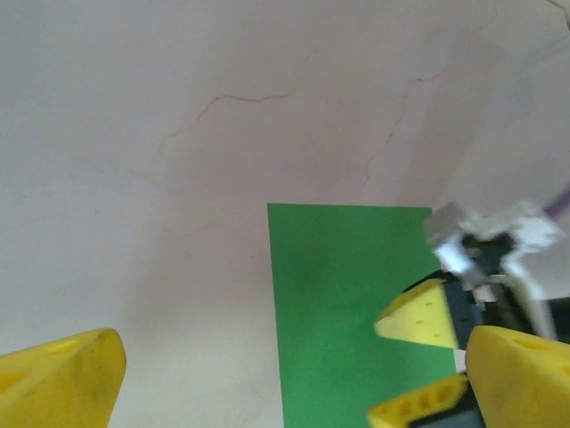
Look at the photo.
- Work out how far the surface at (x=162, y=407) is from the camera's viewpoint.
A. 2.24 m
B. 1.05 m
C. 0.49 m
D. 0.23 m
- D
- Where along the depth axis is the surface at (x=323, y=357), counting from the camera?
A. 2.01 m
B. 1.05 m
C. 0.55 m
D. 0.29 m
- D
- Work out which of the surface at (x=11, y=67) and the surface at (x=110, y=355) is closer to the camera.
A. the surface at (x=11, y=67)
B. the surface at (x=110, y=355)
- B
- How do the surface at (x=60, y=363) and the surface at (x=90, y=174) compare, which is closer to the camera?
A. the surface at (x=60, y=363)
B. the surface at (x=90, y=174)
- A
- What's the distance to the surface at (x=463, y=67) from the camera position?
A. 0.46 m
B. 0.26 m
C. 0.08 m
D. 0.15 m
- A
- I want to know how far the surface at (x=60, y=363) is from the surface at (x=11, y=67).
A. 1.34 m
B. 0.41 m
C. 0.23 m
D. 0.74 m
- C
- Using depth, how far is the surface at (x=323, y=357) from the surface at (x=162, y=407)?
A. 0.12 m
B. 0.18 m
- A
